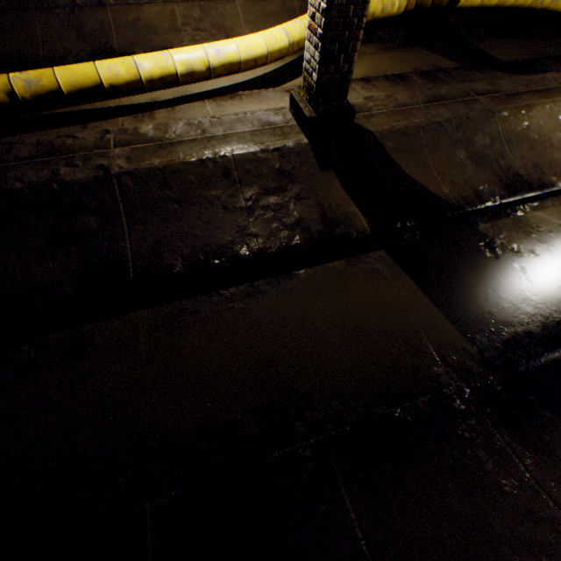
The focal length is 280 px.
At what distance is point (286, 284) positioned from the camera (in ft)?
9.47

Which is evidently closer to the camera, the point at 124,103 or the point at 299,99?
the point at 299,99

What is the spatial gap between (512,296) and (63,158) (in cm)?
499

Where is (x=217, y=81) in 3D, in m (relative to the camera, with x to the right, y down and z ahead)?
(-1.12, -3.54, 5.00)

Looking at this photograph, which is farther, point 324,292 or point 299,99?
point 299,99

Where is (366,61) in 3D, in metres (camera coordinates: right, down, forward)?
(1.75, -4.43, 5.68)

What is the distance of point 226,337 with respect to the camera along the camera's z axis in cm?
256

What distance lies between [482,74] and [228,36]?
196 inches

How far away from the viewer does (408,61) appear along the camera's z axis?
18.9 ft

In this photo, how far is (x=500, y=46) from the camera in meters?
6.38

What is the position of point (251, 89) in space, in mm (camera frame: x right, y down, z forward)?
(-514, -3335, 4906)

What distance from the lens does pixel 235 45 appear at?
13.6 feet

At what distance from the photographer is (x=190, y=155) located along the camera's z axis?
3.15m

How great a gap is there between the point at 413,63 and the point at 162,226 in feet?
20.3

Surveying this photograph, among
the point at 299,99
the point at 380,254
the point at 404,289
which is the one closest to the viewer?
the point at 404,289

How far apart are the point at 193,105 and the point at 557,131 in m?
5.43

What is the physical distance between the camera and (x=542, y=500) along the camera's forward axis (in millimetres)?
1843

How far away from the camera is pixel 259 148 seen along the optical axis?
3.27 metres

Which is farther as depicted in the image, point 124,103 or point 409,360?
point 124,103

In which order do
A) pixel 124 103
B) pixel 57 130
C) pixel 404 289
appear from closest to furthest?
pixel 404 289, pixel 57 130, pixel 124 103

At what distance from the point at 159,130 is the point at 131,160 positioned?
0.62 metres

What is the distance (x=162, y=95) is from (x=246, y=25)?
2800mm

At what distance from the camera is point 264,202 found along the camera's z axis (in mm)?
3199
